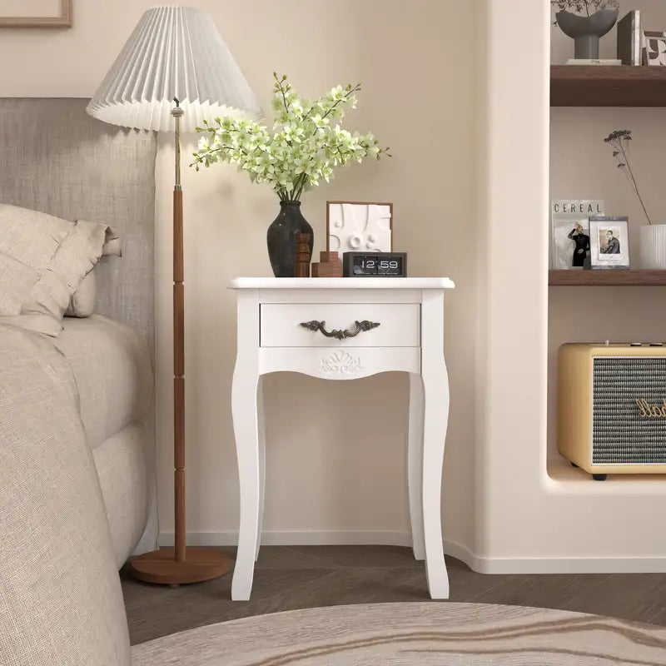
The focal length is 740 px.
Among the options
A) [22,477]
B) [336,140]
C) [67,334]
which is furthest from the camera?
[336,140]

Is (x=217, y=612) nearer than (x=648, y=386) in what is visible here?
Yes

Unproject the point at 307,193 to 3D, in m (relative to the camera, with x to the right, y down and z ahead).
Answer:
(-0.08, -0.42, 2.20)

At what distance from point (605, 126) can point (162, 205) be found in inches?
54.4

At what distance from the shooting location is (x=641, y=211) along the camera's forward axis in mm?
2303

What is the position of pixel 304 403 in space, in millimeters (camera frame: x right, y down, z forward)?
(-87, 212, 2223)

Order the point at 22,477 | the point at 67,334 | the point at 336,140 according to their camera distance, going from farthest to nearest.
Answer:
the point at 336,140
the point at 67,334
the point at 22,477

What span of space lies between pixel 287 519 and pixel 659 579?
103 cm

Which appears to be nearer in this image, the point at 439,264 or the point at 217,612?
the point at 217,612

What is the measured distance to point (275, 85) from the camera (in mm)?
2070

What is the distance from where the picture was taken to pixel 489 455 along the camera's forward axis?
1943mm

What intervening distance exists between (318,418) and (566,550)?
78 cm

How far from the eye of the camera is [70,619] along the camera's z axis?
0.34m

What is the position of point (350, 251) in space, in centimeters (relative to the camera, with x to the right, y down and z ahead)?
(4, -21, 187)

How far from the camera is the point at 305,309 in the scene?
1719 mm

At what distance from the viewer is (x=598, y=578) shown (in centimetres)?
188

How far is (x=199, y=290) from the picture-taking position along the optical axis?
7.25ft

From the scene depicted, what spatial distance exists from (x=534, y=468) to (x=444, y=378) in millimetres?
425

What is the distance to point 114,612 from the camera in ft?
1.36

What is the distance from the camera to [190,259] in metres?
2.20

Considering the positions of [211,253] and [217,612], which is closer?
[217,612]

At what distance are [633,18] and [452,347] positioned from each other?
106 cm

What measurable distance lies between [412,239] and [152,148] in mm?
803
